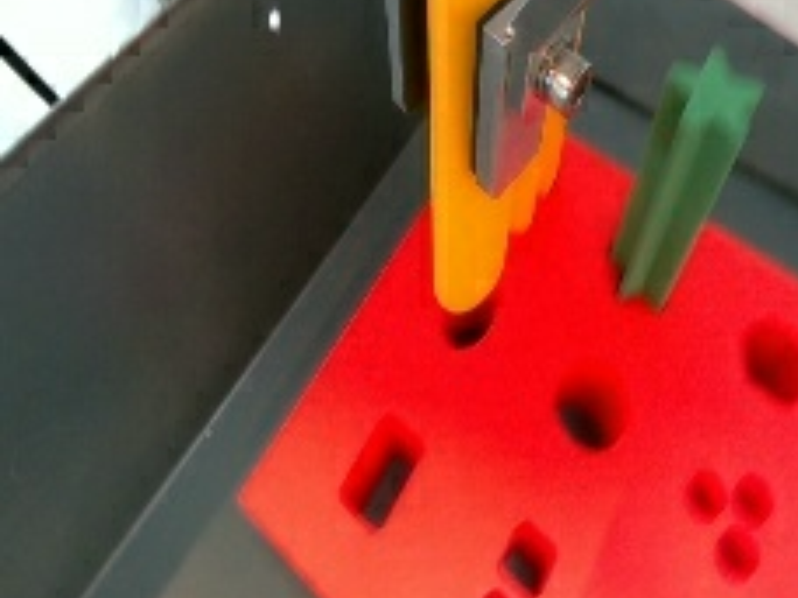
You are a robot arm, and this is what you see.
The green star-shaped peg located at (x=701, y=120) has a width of 1.3 inches.
